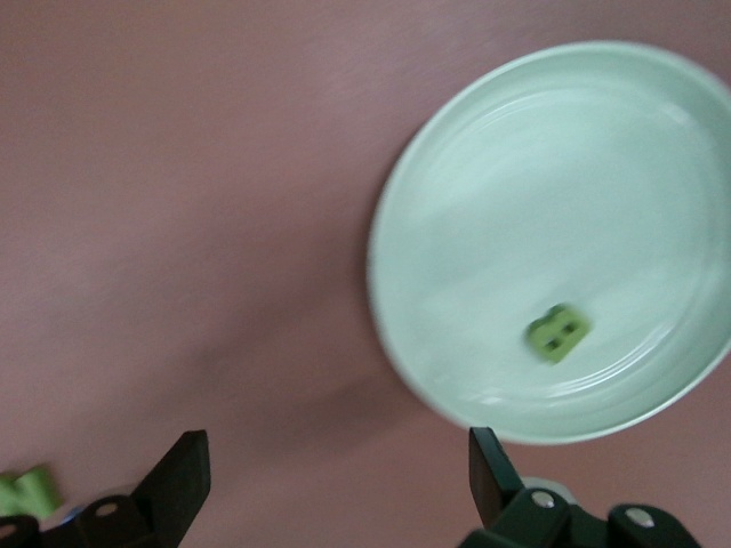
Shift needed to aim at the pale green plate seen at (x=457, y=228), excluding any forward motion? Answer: right: 5.8 cm and up: 7.6 cm
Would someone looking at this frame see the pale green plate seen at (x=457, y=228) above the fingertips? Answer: yes
